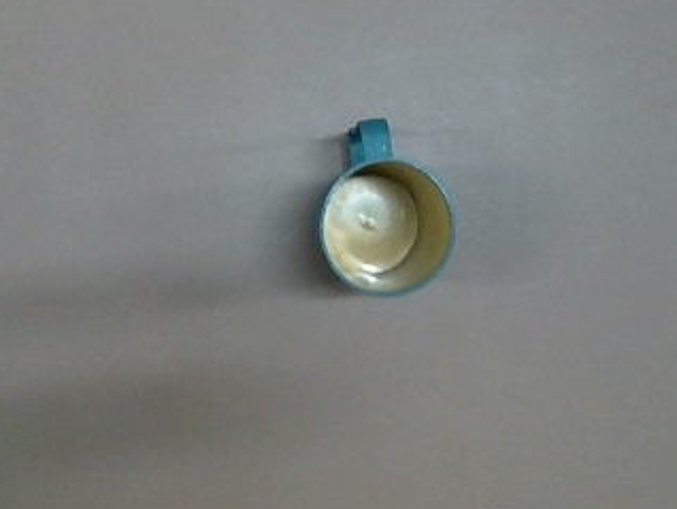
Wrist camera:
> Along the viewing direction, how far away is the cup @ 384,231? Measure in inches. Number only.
23.0
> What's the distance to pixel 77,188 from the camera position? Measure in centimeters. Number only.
56.6
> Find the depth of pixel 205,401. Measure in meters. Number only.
0.584
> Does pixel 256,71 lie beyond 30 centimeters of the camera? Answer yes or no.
Yes
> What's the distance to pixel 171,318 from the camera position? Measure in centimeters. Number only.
57.8
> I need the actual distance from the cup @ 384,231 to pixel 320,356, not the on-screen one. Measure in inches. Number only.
3.9
